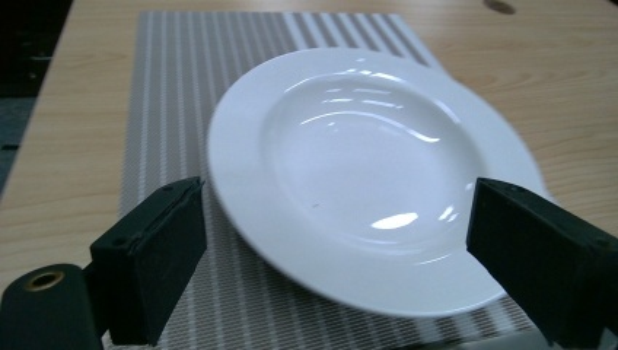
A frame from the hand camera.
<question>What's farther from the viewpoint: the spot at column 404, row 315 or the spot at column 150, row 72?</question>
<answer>the spot at column 150, row 72</answer>
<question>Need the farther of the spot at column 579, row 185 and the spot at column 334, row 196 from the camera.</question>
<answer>the spot at column 579, row 185</answer>
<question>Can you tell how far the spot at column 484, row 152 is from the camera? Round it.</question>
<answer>around 22 centimetres</answer>
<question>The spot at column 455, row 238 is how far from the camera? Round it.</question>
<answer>around 19 centimetres</answer>
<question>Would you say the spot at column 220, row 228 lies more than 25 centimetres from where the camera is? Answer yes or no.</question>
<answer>no</answer>
